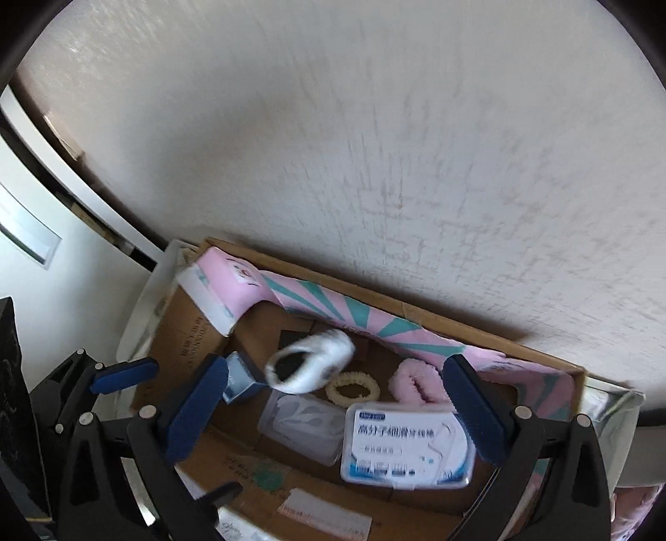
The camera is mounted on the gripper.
**Question:** Checking: how far is the textured white wall near (375, 146) from my camera right now? In inches, please.
**Answer:** Roughly 2.8 inches

**Question:** How far is it from the shiny blue cube near (239, 381) over to the textured white wall near (375, 146)? In inches, please.
**Answer:** Roughly 8.5 inches

**Question:** Pixel (227, 128) vs the shiny blue cube near (239, 381): is the first one farther from the camera?
**Answer:** Nope

**Question:** Pixel (326, 426) or pixel (238, 110), which one's closer?
**Answer:** Pixel (238, 110)

**Question:** camera to pixel (181, 148) distance pls
In inches, please.
**Answer:** Roughly 4.1 inches

**Question:** For pixel (391, 242) and pixel (465, 164), which is farther from the camera?
**Answer:** Pixel (391, 242)

**Question:** Find the depth of pixel (443, 181). In inches, please.
**Answer:** Roughly 2.9 inches

**Question:** What is the direct line distance between pixel (227, 128) and pixel (238, 110)? In inches, please.
**Answer:** Roughly 0.5 inches

